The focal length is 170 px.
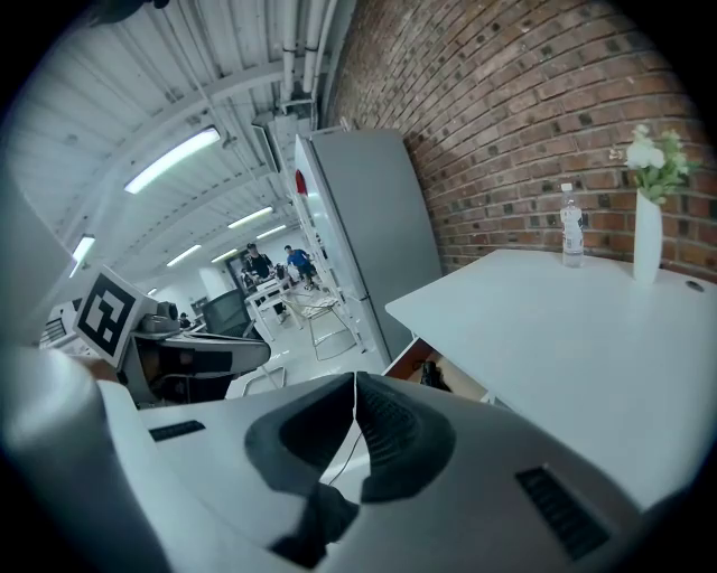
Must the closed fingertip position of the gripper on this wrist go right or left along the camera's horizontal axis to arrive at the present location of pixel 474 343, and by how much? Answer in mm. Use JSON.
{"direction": "right", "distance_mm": 211}

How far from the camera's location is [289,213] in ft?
12.161

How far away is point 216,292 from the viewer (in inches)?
137.61

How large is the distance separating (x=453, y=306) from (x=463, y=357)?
172 mm

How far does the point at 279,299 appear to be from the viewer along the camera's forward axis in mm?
2283

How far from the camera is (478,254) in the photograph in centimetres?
72.0

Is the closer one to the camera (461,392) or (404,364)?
(461,392)

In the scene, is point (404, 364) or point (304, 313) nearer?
point (404, 364)

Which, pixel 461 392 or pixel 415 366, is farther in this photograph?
pixel 415 366

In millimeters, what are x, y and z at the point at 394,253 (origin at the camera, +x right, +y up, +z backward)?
(180, 174, -821)

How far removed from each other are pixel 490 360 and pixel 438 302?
0.228 metres

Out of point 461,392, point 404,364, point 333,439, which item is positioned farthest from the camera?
point 404,364

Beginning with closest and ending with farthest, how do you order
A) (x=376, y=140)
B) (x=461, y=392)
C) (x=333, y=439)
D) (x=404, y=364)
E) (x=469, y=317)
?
(x=333, y=439), (x=469, y=317), (x=461, y=392), (x=404, y=364), (x=376, y=140)

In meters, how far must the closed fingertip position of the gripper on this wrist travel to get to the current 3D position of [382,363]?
0.914

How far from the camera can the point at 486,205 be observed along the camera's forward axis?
572 millimetres

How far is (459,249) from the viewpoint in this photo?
82.2 cm

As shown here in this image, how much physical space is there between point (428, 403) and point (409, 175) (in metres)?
0.985

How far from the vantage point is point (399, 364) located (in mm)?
513

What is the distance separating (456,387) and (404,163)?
0.997 metres

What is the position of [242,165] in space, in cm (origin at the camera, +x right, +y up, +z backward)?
(-189.4, 202.2, -208.2)

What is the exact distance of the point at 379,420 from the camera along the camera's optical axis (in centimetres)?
8.1

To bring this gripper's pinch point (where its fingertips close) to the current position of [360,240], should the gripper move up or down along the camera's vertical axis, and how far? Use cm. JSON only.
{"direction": "up", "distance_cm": 27.5}

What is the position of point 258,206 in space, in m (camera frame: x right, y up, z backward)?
(-2.485, 2.040, -3.607)

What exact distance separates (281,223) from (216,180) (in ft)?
5.711

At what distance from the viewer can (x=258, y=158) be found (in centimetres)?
212.9

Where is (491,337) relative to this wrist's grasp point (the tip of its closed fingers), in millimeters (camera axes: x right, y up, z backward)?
(242, -34, -143)

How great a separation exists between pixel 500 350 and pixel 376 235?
67.5 centimetres
